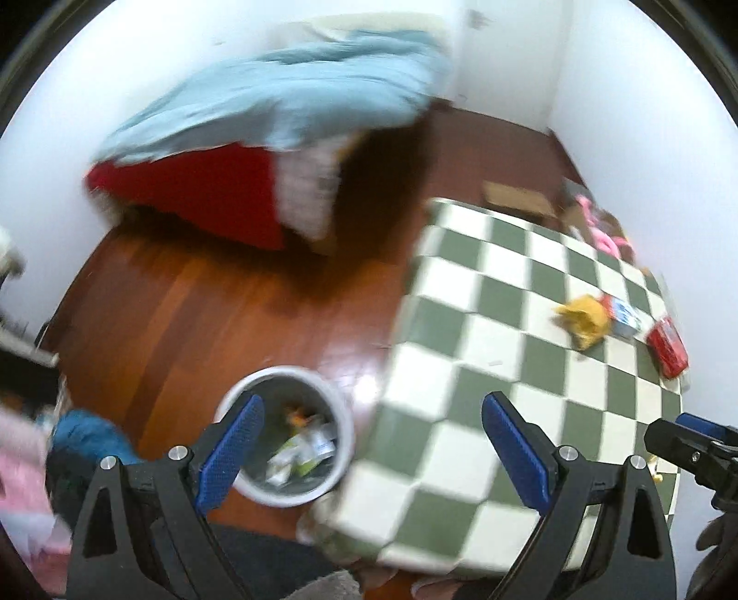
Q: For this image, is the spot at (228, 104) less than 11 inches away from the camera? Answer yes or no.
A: no
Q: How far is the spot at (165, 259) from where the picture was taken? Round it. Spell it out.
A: thirty-nine inches
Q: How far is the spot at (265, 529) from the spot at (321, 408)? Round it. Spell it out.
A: fifteen inches
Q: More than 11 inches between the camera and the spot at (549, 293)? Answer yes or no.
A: yes
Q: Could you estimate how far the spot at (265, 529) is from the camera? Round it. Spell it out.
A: twenty-one inches
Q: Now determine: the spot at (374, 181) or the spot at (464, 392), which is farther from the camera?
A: the spot at (374, 181)
